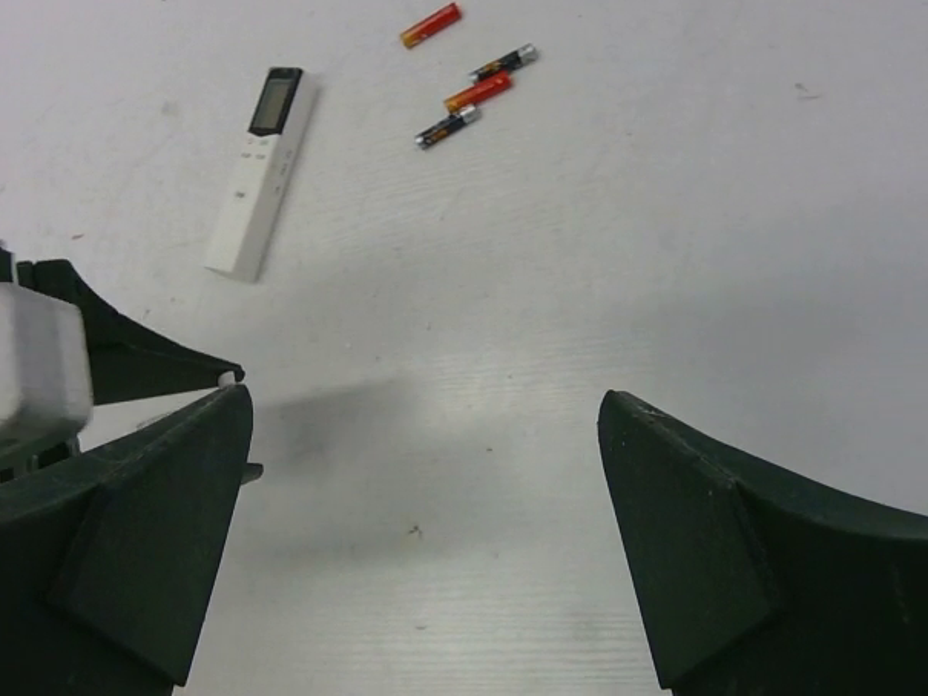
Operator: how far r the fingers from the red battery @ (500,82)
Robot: About 0.280 meters from the red battery @ (500,82).
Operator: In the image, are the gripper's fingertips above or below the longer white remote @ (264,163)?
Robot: The gripper's fingertips appear below the longer white remote @ (264,163) in the image.
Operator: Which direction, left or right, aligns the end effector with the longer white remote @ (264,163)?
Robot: The answer is left.
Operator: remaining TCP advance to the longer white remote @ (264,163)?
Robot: 0.259 meters ahead.
